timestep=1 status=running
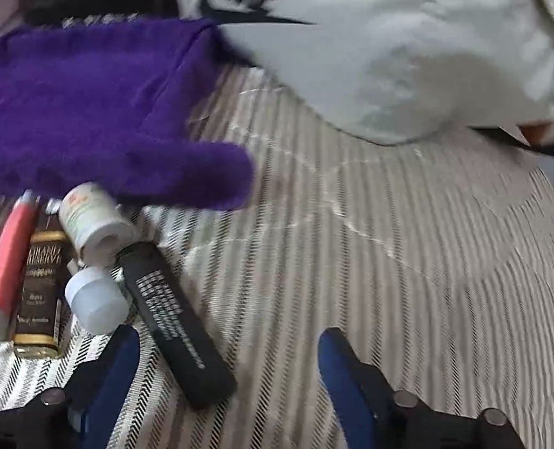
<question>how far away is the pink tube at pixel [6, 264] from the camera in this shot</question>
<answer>about 4.7 inches</answer>
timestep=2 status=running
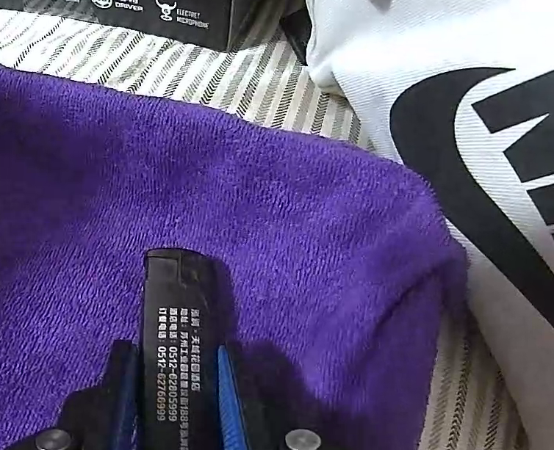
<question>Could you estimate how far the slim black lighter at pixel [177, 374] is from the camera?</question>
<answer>about 4.4 inches</answer>
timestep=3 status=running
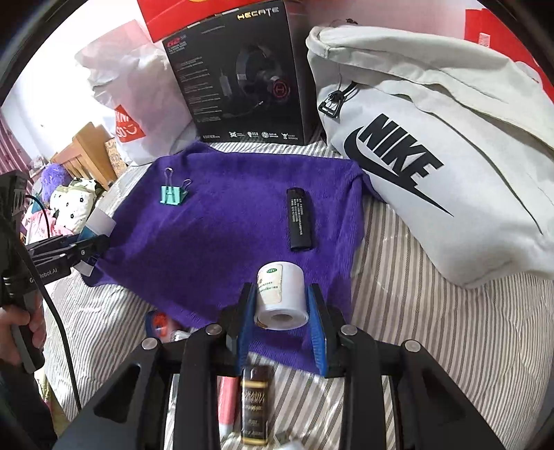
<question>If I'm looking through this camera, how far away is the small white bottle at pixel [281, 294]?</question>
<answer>about 4.1 inches</answer>
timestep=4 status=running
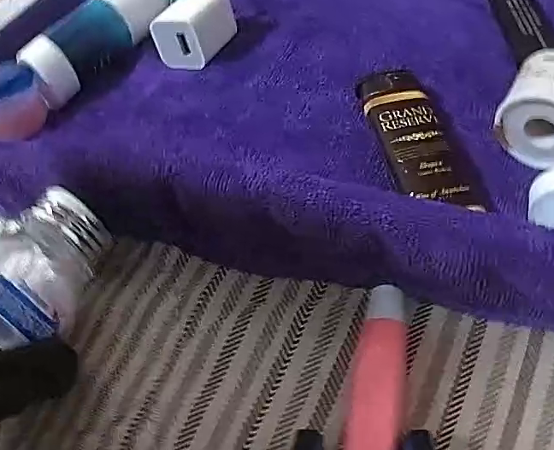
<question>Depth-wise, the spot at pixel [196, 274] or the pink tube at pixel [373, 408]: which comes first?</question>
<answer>the pink tube at pixel [373, 408]</answer>
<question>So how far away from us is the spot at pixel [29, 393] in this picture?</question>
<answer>about 5.2 inches</answer>
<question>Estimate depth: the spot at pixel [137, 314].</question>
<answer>about 6.3 inches</answer>
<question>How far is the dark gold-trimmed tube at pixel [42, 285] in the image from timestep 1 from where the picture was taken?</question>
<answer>about 4.8 inches</answer>
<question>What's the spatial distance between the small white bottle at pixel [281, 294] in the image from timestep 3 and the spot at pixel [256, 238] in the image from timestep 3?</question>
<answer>about 5.1 inches</answer>
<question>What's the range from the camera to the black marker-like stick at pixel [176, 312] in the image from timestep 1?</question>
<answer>about 5.0 inches</answer>
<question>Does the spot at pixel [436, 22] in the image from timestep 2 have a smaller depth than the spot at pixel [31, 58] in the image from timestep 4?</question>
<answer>yep</answer>
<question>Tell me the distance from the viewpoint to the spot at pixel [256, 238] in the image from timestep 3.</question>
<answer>about 8.9 inches</answer>
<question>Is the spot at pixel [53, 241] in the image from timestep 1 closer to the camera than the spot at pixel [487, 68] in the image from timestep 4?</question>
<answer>yep</answer>
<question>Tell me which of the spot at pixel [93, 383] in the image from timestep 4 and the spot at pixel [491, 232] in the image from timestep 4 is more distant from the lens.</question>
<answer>the spot at pixel [93, 383] in the image from timestep 4</answer>
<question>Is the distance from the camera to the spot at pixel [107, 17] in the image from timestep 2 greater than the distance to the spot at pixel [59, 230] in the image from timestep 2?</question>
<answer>yep</answer>
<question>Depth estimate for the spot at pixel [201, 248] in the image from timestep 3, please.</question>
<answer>about 9.1 inches</answer>
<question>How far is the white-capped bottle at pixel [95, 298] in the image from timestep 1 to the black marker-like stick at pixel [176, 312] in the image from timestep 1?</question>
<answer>about 1.3 inches</answer>
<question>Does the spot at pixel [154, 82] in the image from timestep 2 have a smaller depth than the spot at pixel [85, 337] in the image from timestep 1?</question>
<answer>nope</answer>
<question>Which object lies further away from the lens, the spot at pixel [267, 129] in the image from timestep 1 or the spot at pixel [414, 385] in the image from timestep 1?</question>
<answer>the spot at pixel [267, 129] in the image from timestep 1</answer>
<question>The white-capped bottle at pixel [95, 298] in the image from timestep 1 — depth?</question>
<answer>about 4.5 inches</answer>
